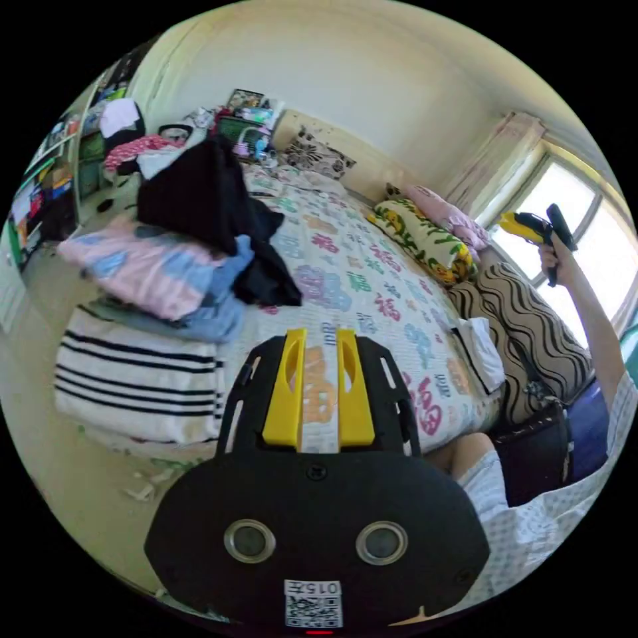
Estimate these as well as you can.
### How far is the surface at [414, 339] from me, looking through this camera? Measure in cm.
About 61.7 cm

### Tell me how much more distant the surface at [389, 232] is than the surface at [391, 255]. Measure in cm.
About 28.5 cm

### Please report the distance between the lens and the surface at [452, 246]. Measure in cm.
About 106.5 cm

